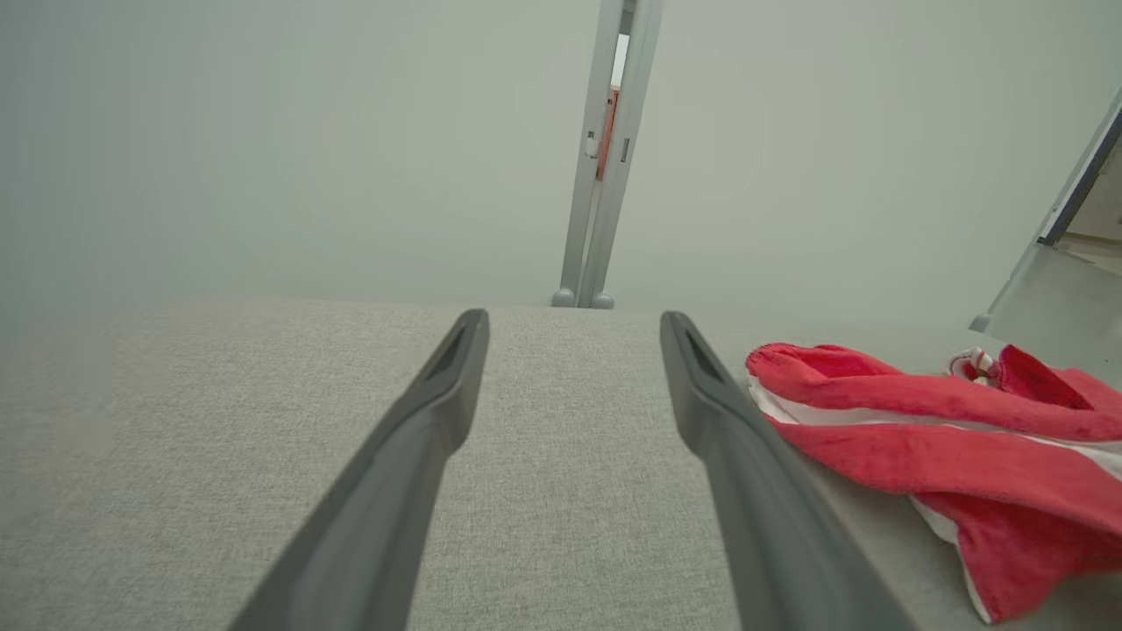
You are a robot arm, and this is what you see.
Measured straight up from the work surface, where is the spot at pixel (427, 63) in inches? 7.6 inches
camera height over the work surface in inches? 7.9 inches
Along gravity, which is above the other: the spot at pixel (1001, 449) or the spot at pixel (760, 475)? the spot at pixel (760, 475)
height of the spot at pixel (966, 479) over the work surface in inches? 1.9 inches
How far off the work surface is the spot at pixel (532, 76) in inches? 7.5 inches
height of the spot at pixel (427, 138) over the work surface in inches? 3.8 inches
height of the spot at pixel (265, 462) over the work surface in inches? 0.0 inches
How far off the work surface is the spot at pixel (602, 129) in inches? 5.2 inches
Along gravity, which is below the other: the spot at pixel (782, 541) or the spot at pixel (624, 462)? the spot at pixel (624, 462)
